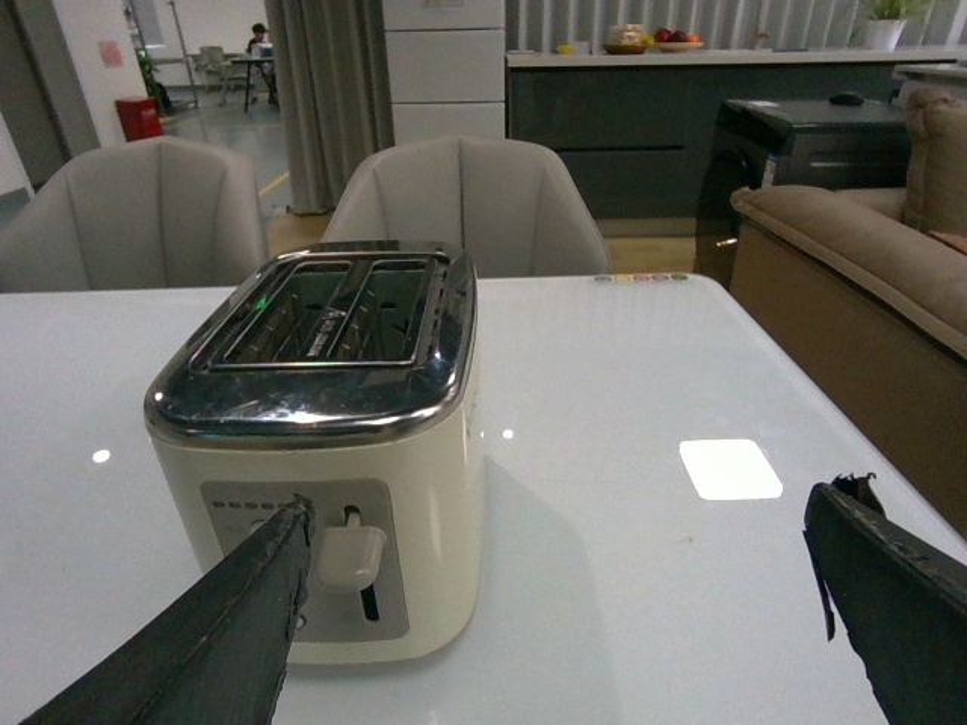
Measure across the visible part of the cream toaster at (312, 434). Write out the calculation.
True size ≈ 27.4 cm
Opposite edges: (308, 246), (318, 663)
Apparent size = sqrt((318 - 308)^2 + (663 - 246)^2) = 417 px
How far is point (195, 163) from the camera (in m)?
1.021
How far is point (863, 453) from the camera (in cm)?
52.4
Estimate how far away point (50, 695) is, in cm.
35.0
